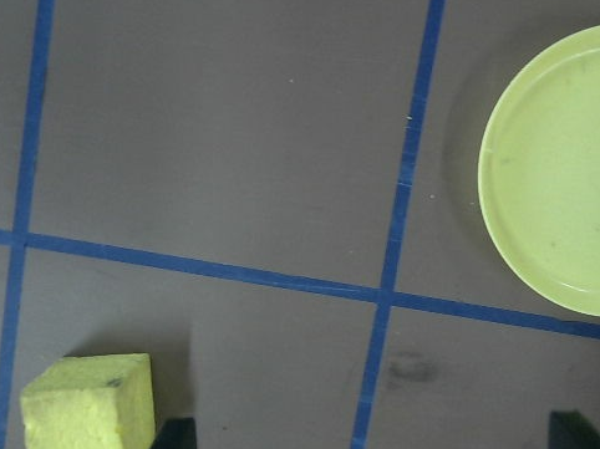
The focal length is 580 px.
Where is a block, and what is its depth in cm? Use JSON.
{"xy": [89, 408], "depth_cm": 33.0}
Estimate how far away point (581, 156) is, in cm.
37.1
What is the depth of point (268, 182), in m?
0.374
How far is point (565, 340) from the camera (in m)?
0.390
